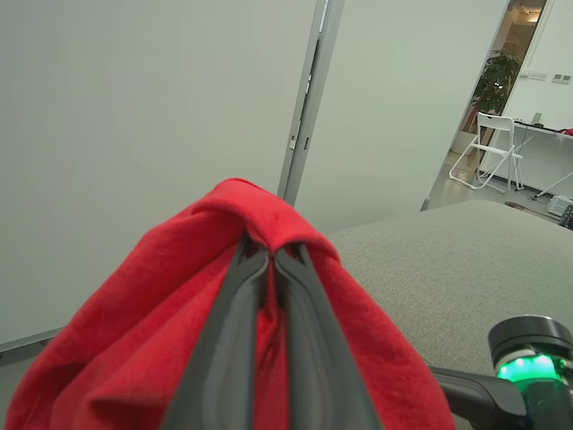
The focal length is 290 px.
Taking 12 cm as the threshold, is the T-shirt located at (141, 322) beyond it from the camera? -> no
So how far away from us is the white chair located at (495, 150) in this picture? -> roughly 311.4 cm
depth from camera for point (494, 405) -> roughly 13.2 cm
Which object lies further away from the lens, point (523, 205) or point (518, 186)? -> point (518, 186)
